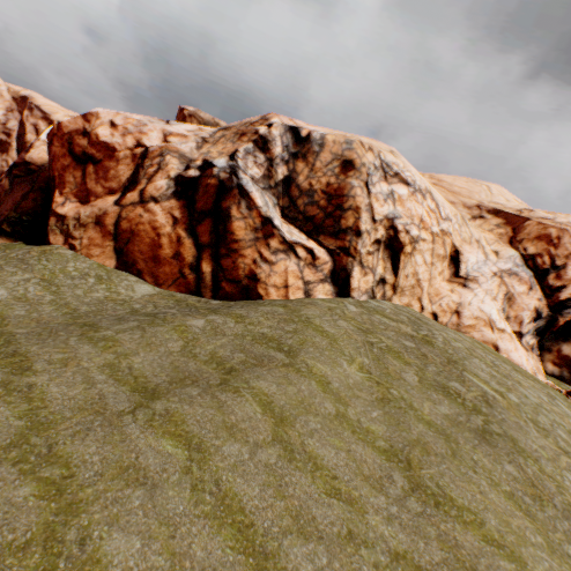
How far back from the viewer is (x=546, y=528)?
38.5 feet

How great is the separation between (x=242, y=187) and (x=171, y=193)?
4.95 m

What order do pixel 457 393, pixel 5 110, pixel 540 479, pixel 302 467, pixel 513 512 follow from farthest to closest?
pixel 5 110 → pixel 457 393 → pixel 540 479 → pixel 513 512 → pixel 302 467

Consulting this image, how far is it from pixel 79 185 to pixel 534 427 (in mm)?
32157

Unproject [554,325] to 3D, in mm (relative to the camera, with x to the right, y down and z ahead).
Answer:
(24750, 3831, 36103)

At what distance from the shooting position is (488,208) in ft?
138

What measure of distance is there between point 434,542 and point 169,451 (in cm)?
702

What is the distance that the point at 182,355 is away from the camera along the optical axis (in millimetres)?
14538

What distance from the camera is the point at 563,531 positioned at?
39.1 feet

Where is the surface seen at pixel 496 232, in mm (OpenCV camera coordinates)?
(21308, -5215, 39825)

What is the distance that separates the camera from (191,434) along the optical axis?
1000 centimetres

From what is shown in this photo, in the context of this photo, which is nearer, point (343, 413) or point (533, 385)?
point (343, 413)

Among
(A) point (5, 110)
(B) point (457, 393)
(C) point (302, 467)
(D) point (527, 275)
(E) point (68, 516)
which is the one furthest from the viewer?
(A) point (5, 110)

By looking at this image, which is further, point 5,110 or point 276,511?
point 5,110

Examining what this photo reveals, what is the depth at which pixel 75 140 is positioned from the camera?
2770cm

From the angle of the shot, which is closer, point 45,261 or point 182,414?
point 182,414

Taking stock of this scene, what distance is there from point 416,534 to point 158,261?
2088 cm

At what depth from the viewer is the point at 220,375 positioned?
13.4 metres

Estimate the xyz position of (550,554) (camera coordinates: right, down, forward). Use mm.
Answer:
(7457, 7622, 10594)

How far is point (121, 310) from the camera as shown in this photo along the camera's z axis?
1964 centimetres

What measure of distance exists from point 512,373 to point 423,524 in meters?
16.8

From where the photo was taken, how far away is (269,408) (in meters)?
12.0

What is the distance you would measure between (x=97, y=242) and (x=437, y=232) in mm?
24796
